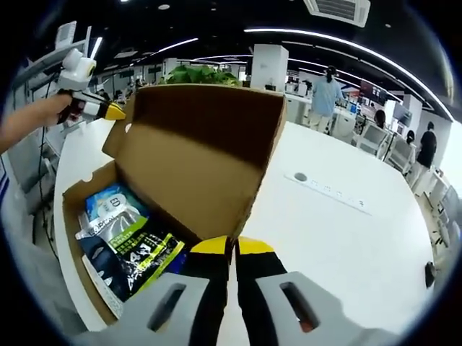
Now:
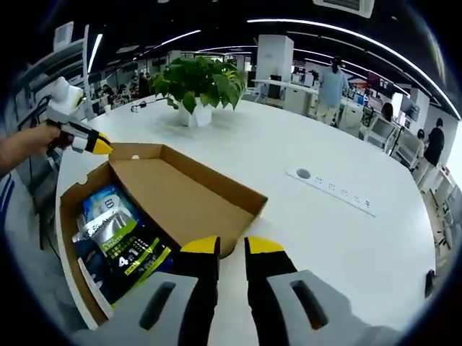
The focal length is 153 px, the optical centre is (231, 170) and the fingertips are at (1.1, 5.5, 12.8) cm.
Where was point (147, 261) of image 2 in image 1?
[161, 255]
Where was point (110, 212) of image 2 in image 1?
[116, 210]
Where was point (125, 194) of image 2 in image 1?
[132, 192]
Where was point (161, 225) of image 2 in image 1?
[174, 215]
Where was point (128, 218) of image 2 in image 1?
[137, 215]
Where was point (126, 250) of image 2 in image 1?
[137, 245]
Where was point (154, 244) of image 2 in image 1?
[167, 239]
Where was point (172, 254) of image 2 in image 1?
[186, 249]
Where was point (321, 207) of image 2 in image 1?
[318, 206]
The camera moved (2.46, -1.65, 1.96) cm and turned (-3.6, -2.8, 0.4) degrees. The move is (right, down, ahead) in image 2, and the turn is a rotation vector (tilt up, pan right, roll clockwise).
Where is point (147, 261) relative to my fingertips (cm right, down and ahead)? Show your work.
Same point in image 1: (161, 255)
Lens distortion: too large to triangulate
Depth by eye ≈ 13.8 cm
Right of the camera ≈ -10.0 cm
Down from the camera ≈ 10.9 cm
From the fingertips = (right, down, depth) - fingertips = (-10.0, 10.9, 13.8) - (1.1, 5.5, 12.8) = (-11.1, 5.4, 1.0) cm
Between the fingers? no
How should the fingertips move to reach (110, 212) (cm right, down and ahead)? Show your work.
Same point in image 1: (116, 210)
Lens distortion: too large to triangulate
Depth by eye ≈ 20.2 cm
Right of the camera ≈ -21.9 cm
Down from the camera ≈ 7.6 cm
From the fingertips = (right, down, depth) - fingertips = (-21.9, 7.6, 20.2) - (1.1, 5.5, 12.8) = (-23.0, 2.1, 7.4) cm
Between the fingers? no
